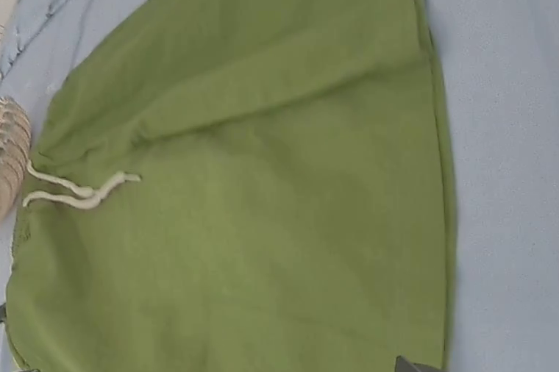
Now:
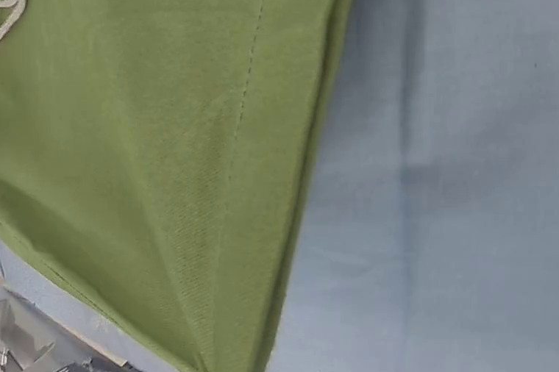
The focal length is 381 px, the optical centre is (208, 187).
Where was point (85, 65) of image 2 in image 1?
[168, 367]
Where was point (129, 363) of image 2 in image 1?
out of view
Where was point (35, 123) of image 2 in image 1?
out of view
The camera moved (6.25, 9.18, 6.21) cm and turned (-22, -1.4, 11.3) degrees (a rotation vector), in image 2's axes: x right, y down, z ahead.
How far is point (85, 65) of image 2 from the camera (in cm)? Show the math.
Same point in image 1: (168, 367)
Lens distortion: too large to triangulate
Depth by eye: about 20.1 cm
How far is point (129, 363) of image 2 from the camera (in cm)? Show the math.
Same point in image 1: out of view, so can't triangulate
Depth by eye: about 25.8 cm
